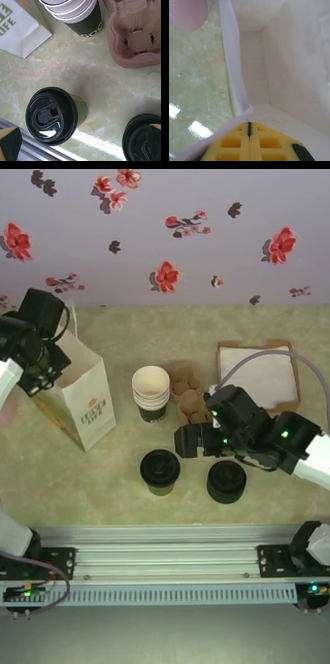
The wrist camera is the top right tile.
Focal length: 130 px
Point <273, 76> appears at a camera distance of 336 mm.
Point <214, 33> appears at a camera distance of 339 mm.
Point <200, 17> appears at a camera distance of 292 mm.
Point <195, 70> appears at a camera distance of 337 mm.
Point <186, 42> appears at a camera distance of 329 mm.
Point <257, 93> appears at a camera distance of 363 mm.
